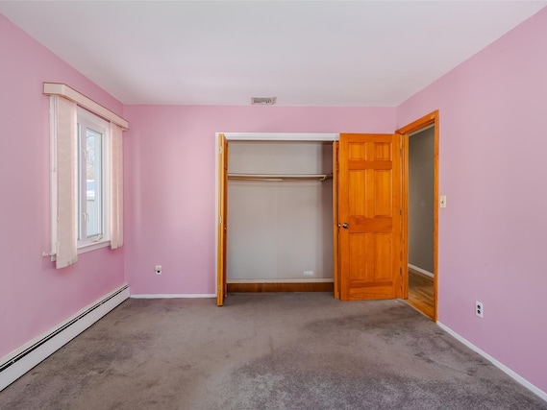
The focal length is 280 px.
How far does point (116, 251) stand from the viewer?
3.45 m

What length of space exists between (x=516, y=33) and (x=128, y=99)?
12.6ft

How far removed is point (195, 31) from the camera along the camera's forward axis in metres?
2.08

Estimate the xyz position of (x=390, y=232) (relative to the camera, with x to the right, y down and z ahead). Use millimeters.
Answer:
(1499, 357, 3614)

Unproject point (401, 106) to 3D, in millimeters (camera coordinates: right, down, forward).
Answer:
(1656, -1284, 3664)

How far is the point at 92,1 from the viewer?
177 cm

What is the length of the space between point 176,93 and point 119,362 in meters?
2.78

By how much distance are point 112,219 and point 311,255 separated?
276 cm

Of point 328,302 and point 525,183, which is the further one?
point 328,302

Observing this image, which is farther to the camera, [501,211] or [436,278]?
[436,278]

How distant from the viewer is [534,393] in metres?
1.88

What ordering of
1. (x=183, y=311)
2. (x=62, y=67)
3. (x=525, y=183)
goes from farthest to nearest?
(x=183, y=311) → (x=62, y=67) → (x=525, y=183)

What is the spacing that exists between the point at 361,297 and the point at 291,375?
1876 mm

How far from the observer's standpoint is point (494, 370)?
7.00 ft

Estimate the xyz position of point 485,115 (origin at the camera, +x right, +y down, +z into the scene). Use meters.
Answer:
(1.74, -0.73, 2.33)

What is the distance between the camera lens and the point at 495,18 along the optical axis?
1.96m

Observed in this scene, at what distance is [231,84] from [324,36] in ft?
3.94

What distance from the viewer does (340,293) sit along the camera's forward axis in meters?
3.60

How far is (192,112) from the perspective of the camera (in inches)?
144

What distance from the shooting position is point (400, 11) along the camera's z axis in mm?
1867

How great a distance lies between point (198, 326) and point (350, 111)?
10.5ft

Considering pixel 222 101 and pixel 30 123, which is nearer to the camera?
pixel 30 123

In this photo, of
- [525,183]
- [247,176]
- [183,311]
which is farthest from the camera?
[247,176]
